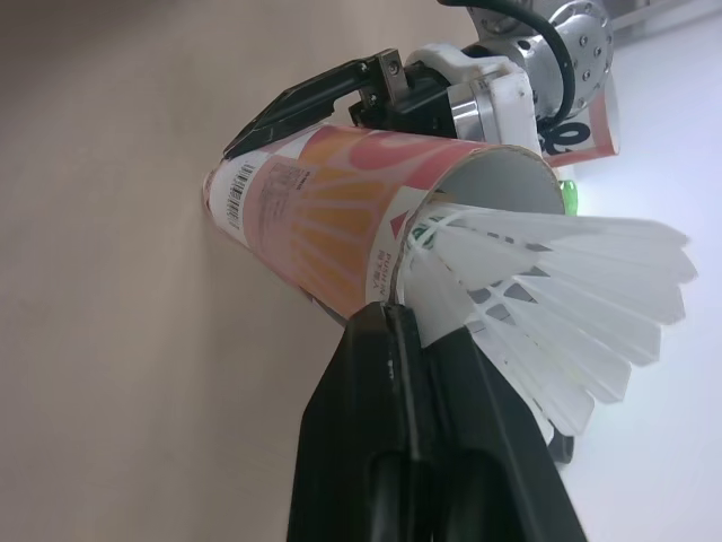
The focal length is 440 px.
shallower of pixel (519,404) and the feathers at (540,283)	pixel (519,404)
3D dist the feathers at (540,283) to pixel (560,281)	0.5 cm
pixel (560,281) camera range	10.5 cm
